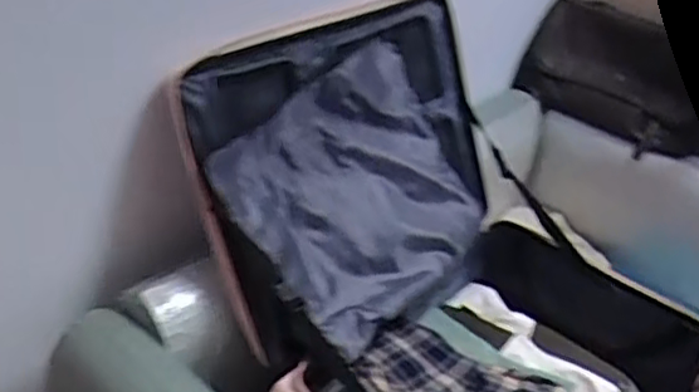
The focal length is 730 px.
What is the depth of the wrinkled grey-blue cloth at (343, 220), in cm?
101.1
